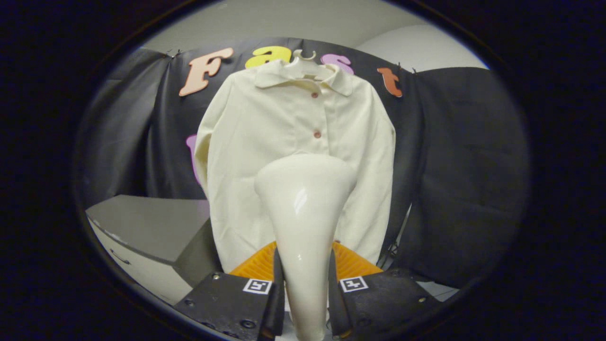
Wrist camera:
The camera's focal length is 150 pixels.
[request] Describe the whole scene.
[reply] A gripper is holding a glossy off-white object in front of a cream garment on a hanger. Behind it are dark fabric and some colourful letters, with a grey piece of furniture off to the left.
[request] Now determine: the surface at (297, 277) or the shirt at (278, 130), which is farther from the camera?
[reply] shirt at (278, 130)
[request] I'd like the distance from the camera to the surface at (394, 148). (Unit: meters)
[reply] 0.349
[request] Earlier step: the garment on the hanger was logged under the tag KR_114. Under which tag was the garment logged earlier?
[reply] KR_114
[request] Could you work out the distance between the spot at (304, 222) and the shirt at (278, 130) in meters?
[reply] 0.217
[request] How far does the spot at (304, 222) lie from the point of view of this shot in meters?
[reply] 0.112
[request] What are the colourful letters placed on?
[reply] On the black fabric backdrop
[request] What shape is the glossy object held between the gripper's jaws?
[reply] It is shaped like a funnel, wide at the top and narrowing toward the bottom.
